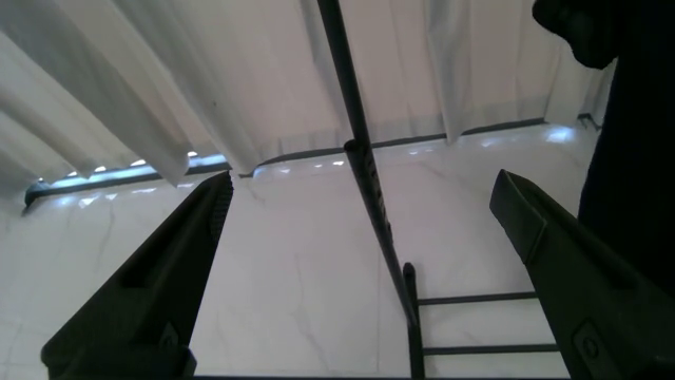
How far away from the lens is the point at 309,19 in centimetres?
113.5

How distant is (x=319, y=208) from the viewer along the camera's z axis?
4.659 ft

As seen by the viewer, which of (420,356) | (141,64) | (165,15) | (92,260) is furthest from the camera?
(92,260)

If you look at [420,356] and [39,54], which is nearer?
[420,356]

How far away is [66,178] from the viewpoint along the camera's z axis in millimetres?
1923

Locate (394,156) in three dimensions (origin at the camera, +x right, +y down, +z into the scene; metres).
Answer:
(0.249, -0.151, 1.486)

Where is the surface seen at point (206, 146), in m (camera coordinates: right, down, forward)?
(-0.629, -0.219, 1.640)

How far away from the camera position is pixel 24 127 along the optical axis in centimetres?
159.3

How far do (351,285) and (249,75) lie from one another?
87.8 centimetres

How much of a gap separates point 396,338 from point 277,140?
3.251ft

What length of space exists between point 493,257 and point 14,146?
228.8 cm

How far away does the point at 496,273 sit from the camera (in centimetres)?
106.4

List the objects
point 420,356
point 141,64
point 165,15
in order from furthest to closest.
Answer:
point 141,64, point 165,15, point 420,356

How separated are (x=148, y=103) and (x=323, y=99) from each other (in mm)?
777

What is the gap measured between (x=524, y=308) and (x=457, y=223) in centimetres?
34.2

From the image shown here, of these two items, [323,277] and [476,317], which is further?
[323,277]

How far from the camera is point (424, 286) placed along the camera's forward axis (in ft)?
3.605

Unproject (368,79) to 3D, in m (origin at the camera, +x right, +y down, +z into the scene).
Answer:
(0.121, -0.434, 1.328)

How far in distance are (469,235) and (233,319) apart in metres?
0.869

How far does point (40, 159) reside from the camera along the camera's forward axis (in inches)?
71.28

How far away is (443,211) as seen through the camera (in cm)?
125.4

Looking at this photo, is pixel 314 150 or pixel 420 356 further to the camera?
pixel 314 150

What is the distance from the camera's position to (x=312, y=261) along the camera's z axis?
1271mm
